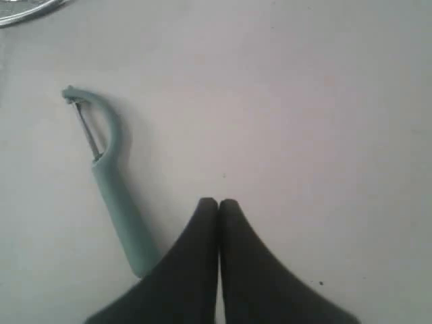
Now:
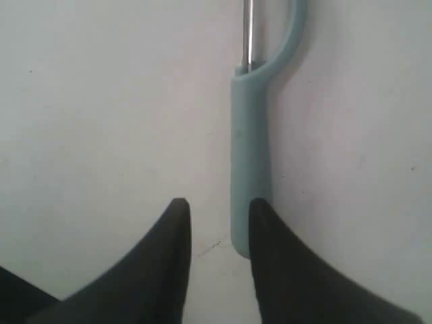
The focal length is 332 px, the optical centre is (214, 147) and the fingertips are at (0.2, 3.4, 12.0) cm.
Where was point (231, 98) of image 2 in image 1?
[95, 178]
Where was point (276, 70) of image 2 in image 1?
[113, 152]
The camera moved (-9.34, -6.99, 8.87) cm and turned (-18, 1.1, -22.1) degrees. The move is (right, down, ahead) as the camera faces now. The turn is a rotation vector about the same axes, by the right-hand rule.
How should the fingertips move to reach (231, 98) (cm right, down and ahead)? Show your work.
Same point in image 1: (95, 178)
Lens distortion: small
Without the rotation = (95, 178) rotated by (18, -1.1, 22.1) degrees = (100, 23)
Disparity in x = 100 − 231 = -131 px
Pixels from centre = 100 − 214 = -114 px
Depth = (focal length × move right − pixels from centre × move ahead) / disparity = (332 × (-9.34) − (-114) × 8.87) / (-131) = (-3100.88 − (-1011.18)) / (-131) = -2089.7 / (-131) = 16.0 cm
Right of the camera = (x − centre x) × depth / focal length = (231 − 214) × 16.0 / 332 = 0.8 cm
Down from the camera = (y − centre y) × depth / focal length = (98 − 147) × 16.0 / 332 = -2.4 cm
Offset = (right, down, depth) − fingertips = (0.8, -2.4, 16.0) − (0.2, 3.4, 12.0) = (0.6, -5.8, 4.0) cm
If I closed now, would that point be between the fingertips? no
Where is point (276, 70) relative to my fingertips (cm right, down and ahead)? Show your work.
Same point in image 1: (113, 152)
Lens distortion: small
Without the rotation = (113, 152) rotated by (18, -1.1, 22.1) degrees = (126, 3)
Disparity in x = 126 − 276 = -150 px
Pixels from centre = 126 − 214 = -88 px
Depth = (focal length × move right − pixels from centre × move ahead) / disparity = (332 × (-9.34) − (-88) × 8.87) / (-150) = (-3100.88 − (-780.56)) / (-150) = -2320.32 / (-150) = 15.5 cm
Right of the camera = (x − centre x) × depth / focal length = (276 − 214) × 15.5 / 332 = 2.9 cm
Down from the camera = (y − centre y) × depth / focal length = (70 − 147) × 15.5 / 332 = -3.6 cm
Offset = (right, down, depth) − fingertips = (2.9, -3.6, 15.5) − (0.2, 3.4, 12.0) = (2.7, -7.0, 3.5) cm
If I closed now, would that point be between the fingertips? no
